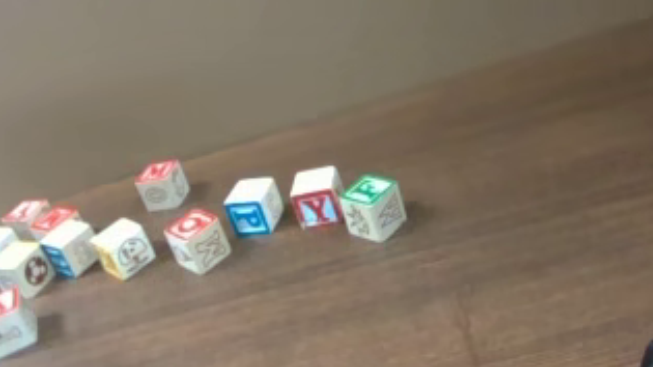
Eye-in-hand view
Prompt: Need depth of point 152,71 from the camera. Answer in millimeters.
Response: about 595 mm

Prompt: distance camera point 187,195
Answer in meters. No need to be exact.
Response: about 0.57 m

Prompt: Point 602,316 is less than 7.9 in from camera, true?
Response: no

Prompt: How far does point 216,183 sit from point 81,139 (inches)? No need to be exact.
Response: about 6 in

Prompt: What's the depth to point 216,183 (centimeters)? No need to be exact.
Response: about 58 cm

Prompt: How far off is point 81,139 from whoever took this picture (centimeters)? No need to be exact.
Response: about 62 cm

